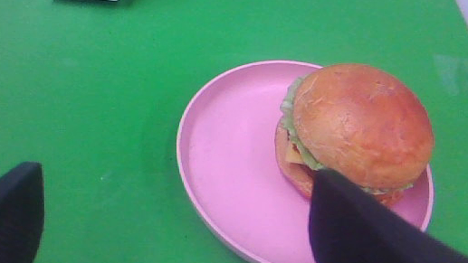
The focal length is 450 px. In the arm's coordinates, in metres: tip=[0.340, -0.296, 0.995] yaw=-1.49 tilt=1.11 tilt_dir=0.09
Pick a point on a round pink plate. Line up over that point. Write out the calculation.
Round pink plate: at (232, 178)
Where the gripper would land: below the image
Error right in the image ≈ 0.043 m
Error up in the image ≈ 0.141 m
Image right, in the arm's axes = (cos(yaw), sin(yaw)) = (cos(-1.49), sin(-1.49)) = (0.081, -0.997)
Image up, in the arm's axes = (-sin(yaw), cos(yaw)) = (0.997, 0.081)
Move = error right * image right + error up * image up = 0.043 * (0.081, -0.997) + 0.141 * (0.997, 0.081) = (0.144, -0.031) m
Goal = tip + move = (0.340, -0.296) + (0.144, -0.031) = (0.484, -0.327) m
Length of the move = sqrt(0.144^2 + (-0.031)^2) = 0.147 m
Lined up before the move (within 0.02 m)? 0.147 >= 0.02, so no
